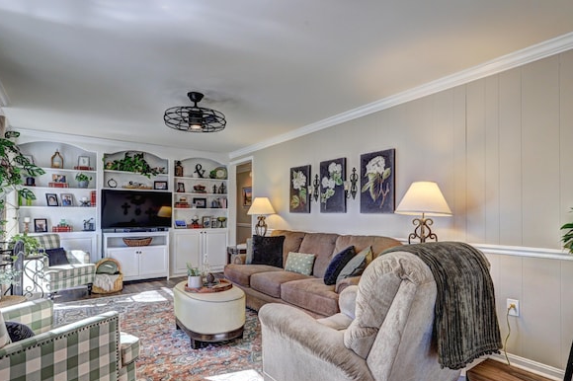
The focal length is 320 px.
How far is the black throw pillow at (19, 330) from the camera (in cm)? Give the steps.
Endpoints: (7, 331), (33, 332)
True size ≈ 12.0 cm
Size in pixels = √((33 - 7)² + (332 - 331)²) = 26 px
Distance = focal length × true size / size in pixels = 320 × 12.0 / 26 = 147.7 cm
